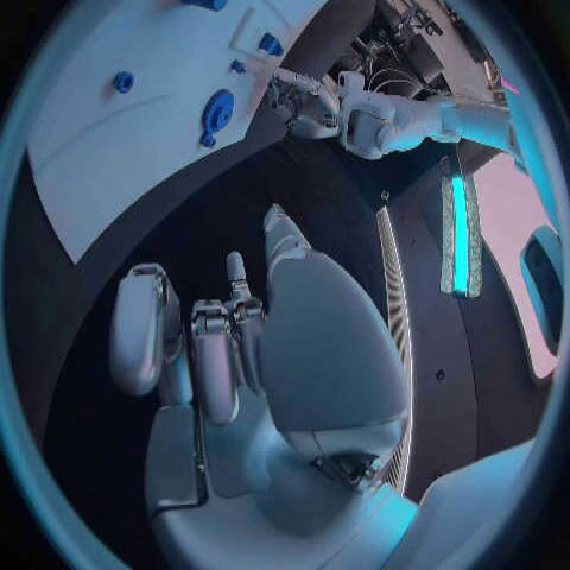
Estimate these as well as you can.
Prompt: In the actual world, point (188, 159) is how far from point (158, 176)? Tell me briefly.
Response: 2.5 inches or so.

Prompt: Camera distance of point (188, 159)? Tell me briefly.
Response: Around 8.3 inches.

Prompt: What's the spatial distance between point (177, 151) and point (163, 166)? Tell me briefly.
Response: Approximately 1.1 inches.

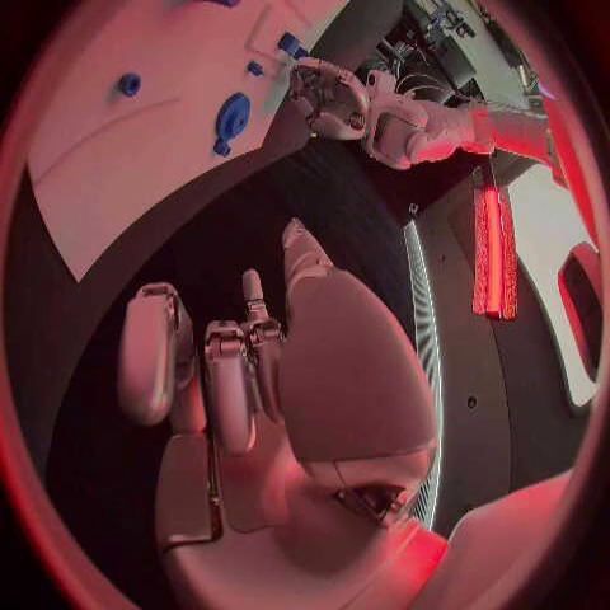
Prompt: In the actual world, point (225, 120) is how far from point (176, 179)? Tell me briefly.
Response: 3.6 inches or so.

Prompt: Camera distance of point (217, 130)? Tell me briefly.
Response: Around 6.7 inches.

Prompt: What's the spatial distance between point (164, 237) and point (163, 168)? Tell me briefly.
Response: Approximately 5.0 inches.

